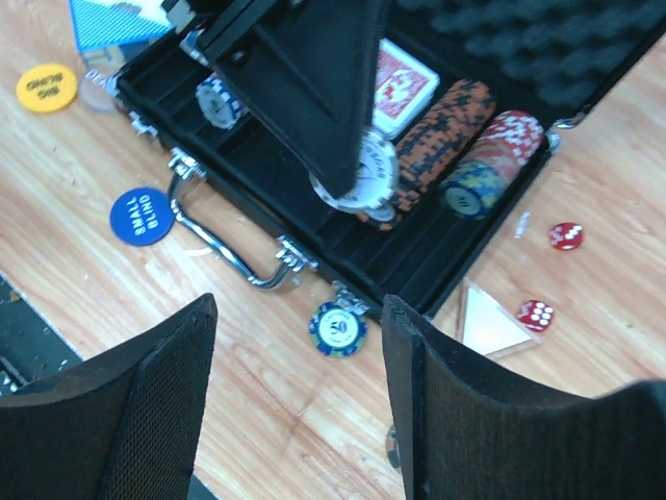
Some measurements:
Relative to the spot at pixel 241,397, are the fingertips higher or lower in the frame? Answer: Higher.
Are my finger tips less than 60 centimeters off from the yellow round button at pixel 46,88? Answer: Yes.
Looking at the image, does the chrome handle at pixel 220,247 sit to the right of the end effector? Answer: No.
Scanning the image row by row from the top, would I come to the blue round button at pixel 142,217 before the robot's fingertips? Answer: Yes.
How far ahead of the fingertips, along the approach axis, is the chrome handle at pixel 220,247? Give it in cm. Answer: 12.9 centimeters.
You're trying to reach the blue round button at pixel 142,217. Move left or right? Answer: Left.
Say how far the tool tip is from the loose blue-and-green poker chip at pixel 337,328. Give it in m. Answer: 0.168 meters.
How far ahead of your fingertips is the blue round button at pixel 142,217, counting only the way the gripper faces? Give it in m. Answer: 0.152 meters.
